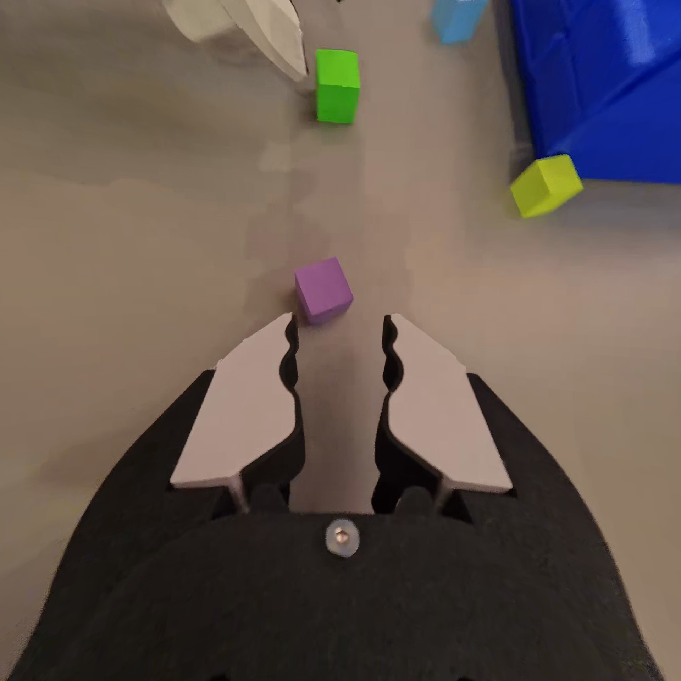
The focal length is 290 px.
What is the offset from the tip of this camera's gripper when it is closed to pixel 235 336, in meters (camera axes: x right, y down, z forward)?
(-0.062, 0.008, 0.024)

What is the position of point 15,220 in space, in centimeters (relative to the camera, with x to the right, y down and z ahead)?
(-18.3, -6.8, 16.0)

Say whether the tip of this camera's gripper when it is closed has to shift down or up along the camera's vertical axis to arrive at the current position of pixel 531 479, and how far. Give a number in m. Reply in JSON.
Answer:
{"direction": "down", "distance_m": 0.041}

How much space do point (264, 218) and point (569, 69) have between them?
0.20m

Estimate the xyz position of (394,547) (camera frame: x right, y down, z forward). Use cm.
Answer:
(0.9, 3.5, 4.8)

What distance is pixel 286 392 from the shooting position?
0.08 metres

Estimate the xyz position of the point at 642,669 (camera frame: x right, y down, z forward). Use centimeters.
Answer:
(4.2, 4.6, 4.0)

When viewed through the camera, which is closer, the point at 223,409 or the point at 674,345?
the point at 223,409

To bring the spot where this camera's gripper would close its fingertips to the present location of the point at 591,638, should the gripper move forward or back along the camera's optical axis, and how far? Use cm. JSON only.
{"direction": "back", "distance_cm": 10.3}

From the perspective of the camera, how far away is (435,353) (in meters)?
0.10

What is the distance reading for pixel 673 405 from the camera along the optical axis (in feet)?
0.65

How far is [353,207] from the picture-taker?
0.19m

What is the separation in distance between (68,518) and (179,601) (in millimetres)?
158

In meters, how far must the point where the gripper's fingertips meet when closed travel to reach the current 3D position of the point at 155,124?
0.18

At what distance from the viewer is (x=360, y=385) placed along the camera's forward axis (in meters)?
0.17

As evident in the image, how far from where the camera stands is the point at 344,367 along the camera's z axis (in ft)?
0.57

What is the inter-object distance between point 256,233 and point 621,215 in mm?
273

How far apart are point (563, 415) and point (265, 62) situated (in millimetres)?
312

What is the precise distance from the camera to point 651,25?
21.7cm

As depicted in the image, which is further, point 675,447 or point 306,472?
point 675,447

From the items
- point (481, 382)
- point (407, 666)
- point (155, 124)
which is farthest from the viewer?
point (155, 124)

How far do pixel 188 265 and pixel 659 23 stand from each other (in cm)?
39.0

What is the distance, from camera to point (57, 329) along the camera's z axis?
155 millimetres

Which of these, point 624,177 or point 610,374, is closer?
point 610,374

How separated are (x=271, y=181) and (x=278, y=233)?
0.04 m

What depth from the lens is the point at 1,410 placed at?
14.5 centimetres

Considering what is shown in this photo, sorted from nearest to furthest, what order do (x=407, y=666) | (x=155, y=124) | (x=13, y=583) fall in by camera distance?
(x=407, y=666), (x=13, y=583), (x=155, y=124)
